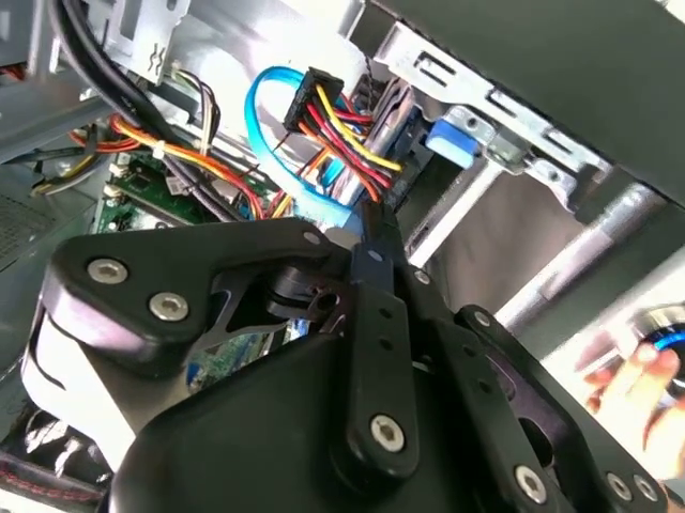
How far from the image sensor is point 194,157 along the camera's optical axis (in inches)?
8.83

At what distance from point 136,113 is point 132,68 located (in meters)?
0.046

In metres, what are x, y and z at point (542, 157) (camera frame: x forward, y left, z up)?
(0.144, -0.068, 0.033)

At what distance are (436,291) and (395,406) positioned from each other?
0.192ft

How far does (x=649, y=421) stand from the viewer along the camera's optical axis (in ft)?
1.113

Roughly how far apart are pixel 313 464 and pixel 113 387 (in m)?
0.035

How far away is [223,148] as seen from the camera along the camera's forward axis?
0.317 meters

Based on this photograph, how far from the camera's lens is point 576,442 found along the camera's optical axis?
89mm

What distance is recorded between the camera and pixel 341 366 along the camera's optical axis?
8.0 centimetres

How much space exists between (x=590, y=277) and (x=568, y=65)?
7.4 cm

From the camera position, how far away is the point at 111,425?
0.228ft

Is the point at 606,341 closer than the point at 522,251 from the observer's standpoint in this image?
No

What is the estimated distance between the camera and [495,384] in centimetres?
8.7

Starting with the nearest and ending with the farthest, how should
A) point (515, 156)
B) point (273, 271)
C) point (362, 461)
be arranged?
point (362, 461), point (273, 271), point (515, 156)

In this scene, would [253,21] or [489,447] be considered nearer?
[489,447]

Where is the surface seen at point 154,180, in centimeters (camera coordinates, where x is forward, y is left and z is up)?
(31.5, 14.0, 5.5)

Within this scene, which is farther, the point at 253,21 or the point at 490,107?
the point at 253,21

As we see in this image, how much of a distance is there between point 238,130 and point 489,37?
23.4 cm

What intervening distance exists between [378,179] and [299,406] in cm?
10.1

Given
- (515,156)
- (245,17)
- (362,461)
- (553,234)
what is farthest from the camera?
(245,17)

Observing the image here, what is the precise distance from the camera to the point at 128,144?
0.926 ft

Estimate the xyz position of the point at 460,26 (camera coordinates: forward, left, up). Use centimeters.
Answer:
(11.2, -3.2, 6.1)

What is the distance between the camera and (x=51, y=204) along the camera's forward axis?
1.070ft
